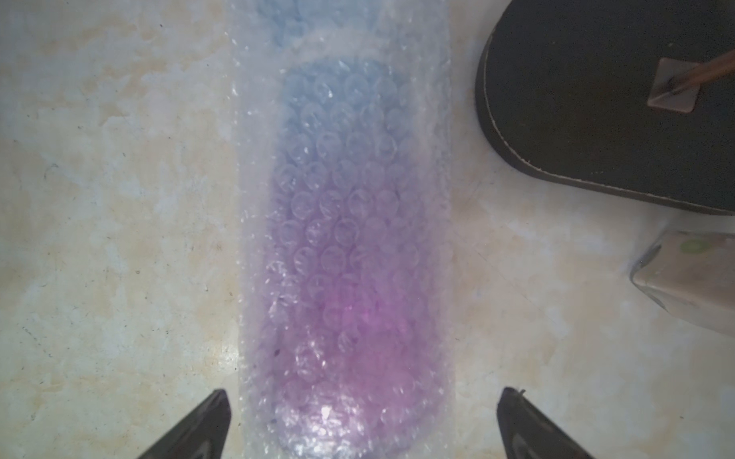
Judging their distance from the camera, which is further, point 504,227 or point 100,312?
point 100,312

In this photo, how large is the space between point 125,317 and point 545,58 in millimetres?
360

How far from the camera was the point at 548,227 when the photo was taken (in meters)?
0.19

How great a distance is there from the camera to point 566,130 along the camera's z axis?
0.553 feet

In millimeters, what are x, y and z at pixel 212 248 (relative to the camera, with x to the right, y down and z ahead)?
(-123, 15, 212)

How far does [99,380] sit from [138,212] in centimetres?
14.6

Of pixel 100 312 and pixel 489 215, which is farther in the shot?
pixel 100 312

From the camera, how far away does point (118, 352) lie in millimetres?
227

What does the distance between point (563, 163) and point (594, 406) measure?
6.52 inches

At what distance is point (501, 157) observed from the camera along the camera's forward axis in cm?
18.8

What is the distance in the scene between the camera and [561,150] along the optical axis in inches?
6.68

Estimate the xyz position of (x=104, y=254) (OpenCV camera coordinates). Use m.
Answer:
(-0.218, 0.019, 0.220)

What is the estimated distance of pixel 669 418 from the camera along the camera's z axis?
19.0 cm

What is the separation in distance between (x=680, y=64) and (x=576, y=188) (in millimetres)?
79

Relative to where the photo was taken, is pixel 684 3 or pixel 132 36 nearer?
pixel 684 3

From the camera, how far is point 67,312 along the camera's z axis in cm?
22.8

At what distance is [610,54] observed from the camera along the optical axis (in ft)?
0.54

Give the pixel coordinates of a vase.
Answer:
(347, 235)
